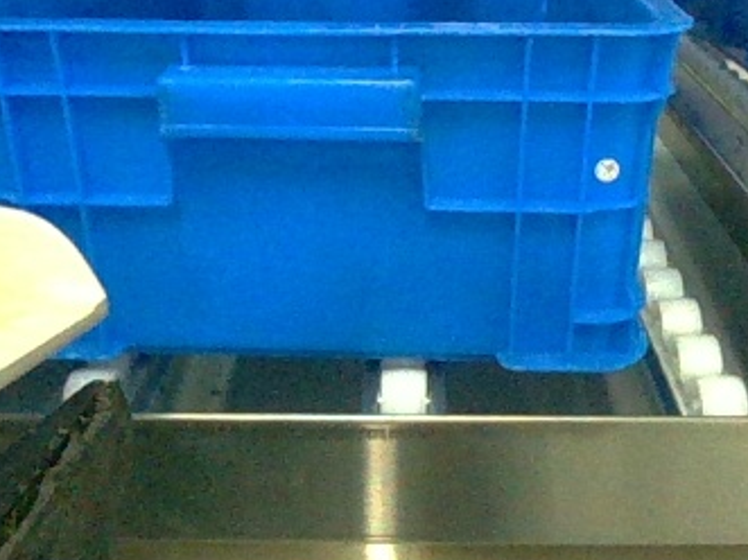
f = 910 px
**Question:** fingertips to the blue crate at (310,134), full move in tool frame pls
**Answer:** left 0.052 m, down 0.083 m, forward 0.248 m

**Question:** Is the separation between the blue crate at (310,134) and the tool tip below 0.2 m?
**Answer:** no

